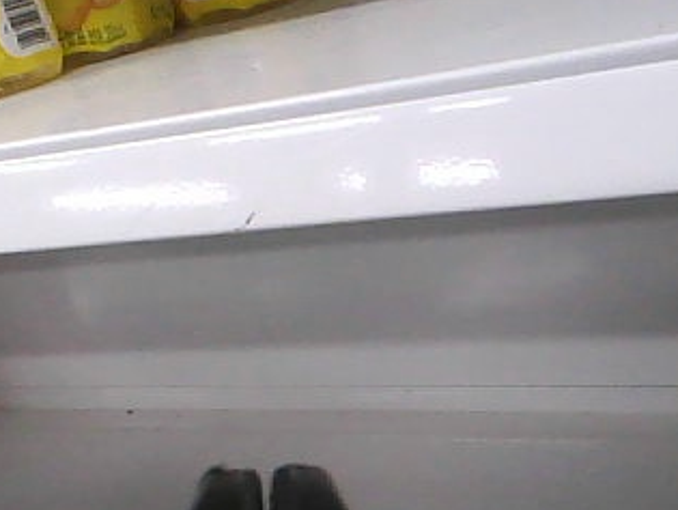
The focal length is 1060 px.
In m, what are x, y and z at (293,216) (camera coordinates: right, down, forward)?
(-0.012, -0.010, 0.283)

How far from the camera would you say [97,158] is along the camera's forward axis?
0.308 metres

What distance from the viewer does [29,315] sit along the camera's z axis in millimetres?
858

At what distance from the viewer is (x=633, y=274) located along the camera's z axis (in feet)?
2.121

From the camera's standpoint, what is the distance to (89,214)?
12.32 inches

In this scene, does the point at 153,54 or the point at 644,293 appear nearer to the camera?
the point at 153,54

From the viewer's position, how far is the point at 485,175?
25.9 centimetres

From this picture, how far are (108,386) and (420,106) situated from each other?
64.4cm

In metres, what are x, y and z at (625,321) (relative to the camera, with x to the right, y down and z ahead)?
(0.173, 0.041, 0.660)

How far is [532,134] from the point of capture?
25.2cm

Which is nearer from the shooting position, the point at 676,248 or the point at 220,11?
the point at 220,11

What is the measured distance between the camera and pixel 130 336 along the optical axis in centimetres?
82.4

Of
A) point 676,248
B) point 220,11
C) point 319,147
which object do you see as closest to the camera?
point 319,147

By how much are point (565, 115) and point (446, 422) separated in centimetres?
49.6

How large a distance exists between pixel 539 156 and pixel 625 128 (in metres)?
0.020

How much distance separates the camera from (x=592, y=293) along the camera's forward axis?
66.1cm

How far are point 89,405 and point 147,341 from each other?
10.0 centimetres

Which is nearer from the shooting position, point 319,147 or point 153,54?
point 319,147

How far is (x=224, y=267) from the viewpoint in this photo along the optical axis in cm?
75.9

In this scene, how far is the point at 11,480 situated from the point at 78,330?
0.129m

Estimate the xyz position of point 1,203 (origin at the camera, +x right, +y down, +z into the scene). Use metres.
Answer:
(-0.106, -0.016, 0.328)

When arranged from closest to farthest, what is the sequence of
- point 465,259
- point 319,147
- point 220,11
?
point 319,147, point 220,11, point 465,259
